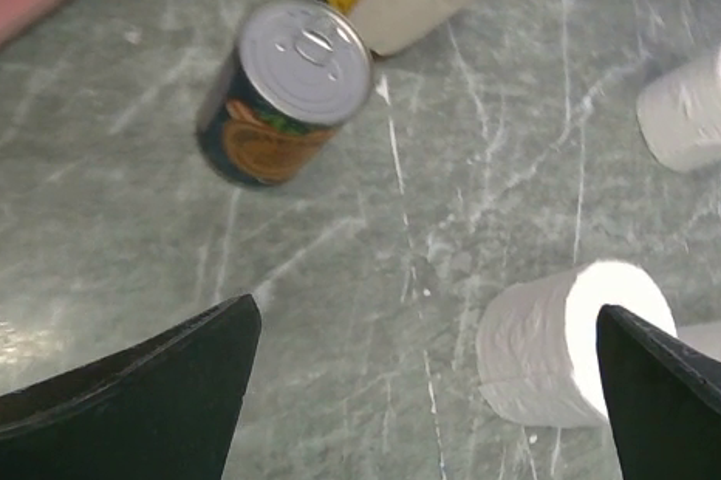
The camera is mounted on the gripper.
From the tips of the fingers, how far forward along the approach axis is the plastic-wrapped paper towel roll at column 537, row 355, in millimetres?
117
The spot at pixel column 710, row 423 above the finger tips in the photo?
no
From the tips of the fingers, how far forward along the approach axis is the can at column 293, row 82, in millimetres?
178
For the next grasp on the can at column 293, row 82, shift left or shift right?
left
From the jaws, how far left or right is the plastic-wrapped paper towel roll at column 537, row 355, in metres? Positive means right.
+0.06
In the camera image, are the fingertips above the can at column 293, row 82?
no
